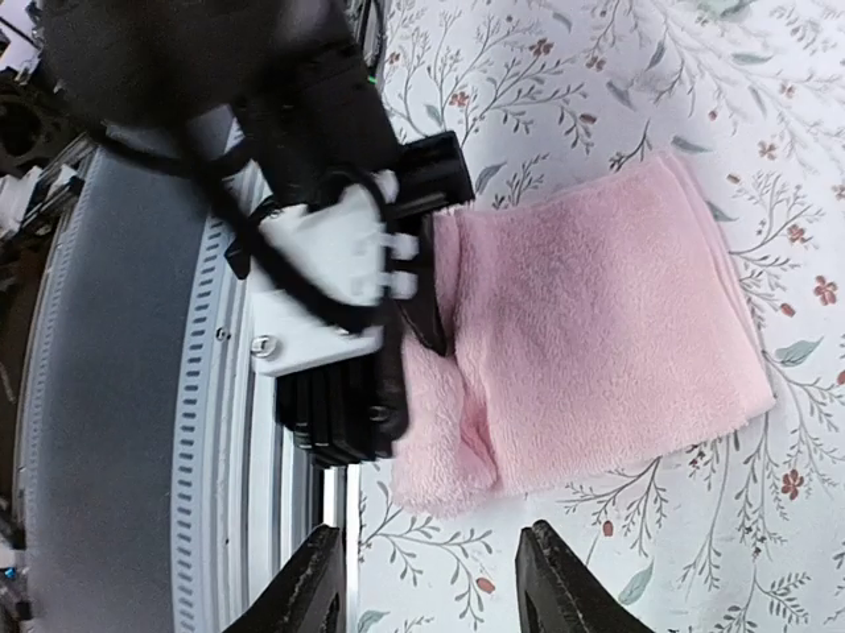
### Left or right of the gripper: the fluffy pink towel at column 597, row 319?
Should be right.

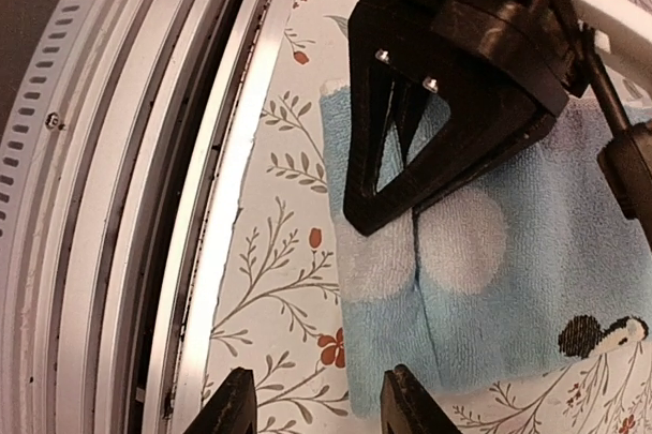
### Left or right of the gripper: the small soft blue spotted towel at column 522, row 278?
Should be right.

